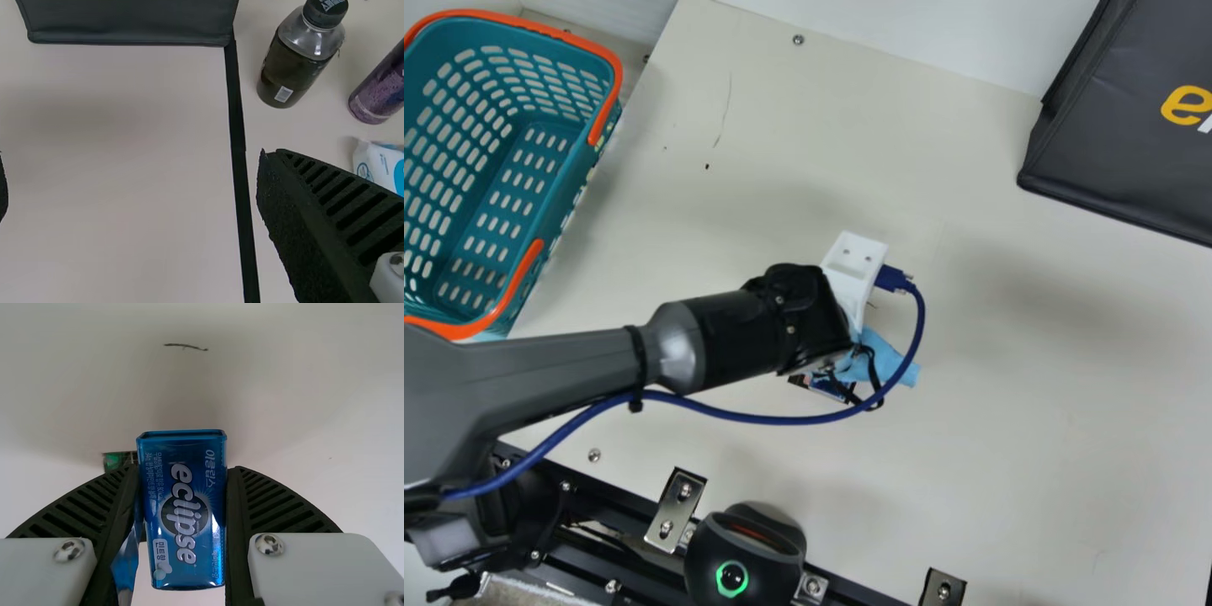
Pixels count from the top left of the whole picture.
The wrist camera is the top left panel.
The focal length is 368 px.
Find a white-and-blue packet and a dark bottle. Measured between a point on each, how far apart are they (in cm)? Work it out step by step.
White-and-blue packet: at (400, 176), depth ~ 40.3 cm
Dark bottle: at (302, 53), depth ~ 39.9 cm
Difference in the image plane ~ 17.4 cm
Depth difference = 40.3 - 39.9 = 0.4 cm
Total distance = sqrt(difference in the image plane**2 + depth difference**2) = sqrt(17.4**2 + 0.4**2) = 17.4 cm
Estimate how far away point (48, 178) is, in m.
0.46
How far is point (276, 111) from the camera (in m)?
0.50
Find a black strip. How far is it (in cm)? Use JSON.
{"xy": [241, 166], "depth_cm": 46.5}
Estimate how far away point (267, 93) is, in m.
0.49
